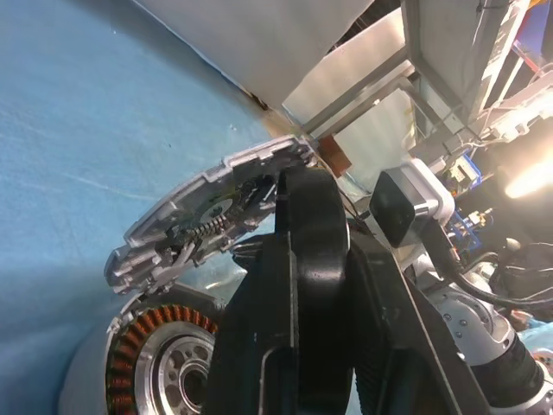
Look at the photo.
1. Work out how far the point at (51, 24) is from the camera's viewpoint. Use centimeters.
It's roughly 30.2 centimeters from the lens.
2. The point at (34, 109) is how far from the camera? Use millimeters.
The point at (34, 109) sits about 219 millimeters away.
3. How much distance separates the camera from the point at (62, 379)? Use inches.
Looks like 5.3 inches.
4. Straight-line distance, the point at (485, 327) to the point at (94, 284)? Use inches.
It's about 11.0 inches.
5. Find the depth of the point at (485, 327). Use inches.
Approximately 10.6 inches.
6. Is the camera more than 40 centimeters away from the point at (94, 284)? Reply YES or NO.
NO.
